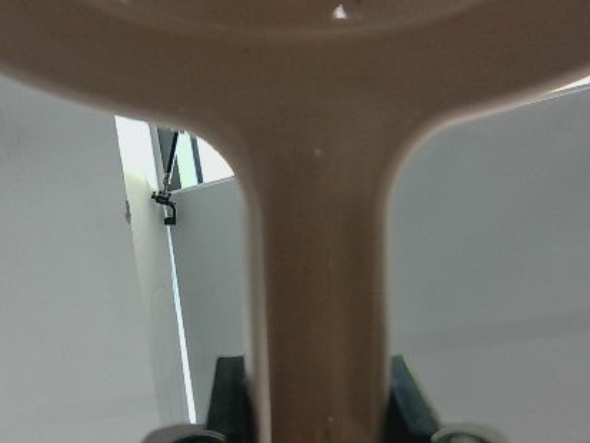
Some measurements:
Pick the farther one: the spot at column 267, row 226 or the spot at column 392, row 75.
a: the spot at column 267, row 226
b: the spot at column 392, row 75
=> b
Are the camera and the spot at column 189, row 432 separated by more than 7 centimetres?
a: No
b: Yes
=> b
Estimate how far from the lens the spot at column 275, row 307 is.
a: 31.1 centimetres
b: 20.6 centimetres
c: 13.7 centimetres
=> c
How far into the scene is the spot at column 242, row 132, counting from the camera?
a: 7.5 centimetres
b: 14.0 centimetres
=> b
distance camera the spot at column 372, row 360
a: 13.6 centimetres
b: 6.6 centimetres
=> a
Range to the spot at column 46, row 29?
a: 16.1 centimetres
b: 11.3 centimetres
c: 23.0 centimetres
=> a
